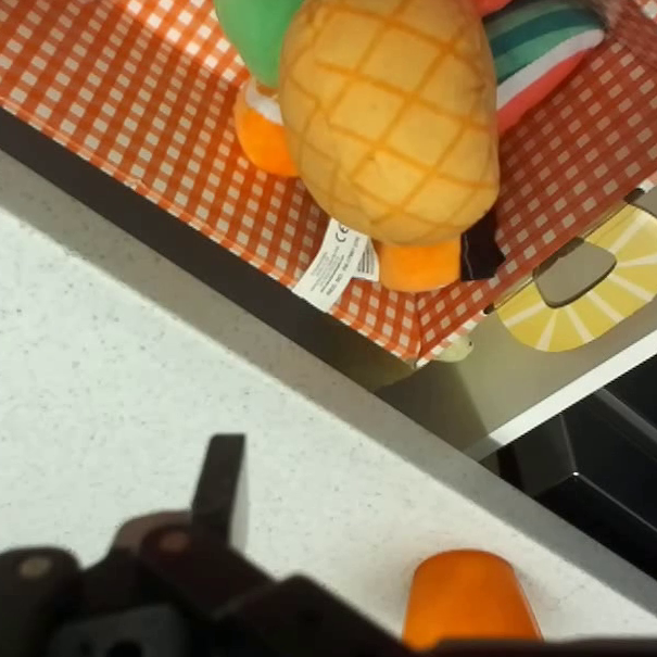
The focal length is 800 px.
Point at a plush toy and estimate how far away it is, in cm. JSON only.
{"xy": [387, 74], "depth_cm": 25.9}
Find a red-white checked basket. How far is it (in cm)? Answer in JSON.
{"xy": [116, 68], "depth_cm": 34.6}
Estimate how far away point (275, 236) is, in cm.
36.2
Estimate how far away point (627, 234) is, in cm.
32.4
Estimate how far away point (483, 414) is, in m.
0.435
